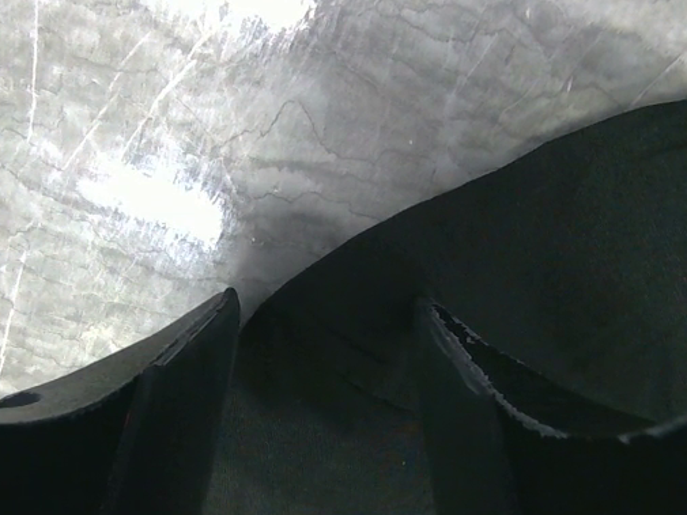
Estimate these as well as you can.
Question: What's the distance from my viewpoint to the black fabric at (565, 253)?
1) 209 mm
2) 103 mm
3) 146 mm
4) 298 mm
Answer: 3

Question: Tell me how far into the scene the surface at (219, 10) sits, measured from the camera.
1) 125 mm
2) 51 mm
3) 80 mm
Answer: 1

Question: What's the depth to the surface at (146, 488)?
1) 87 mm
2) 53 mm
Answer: 1

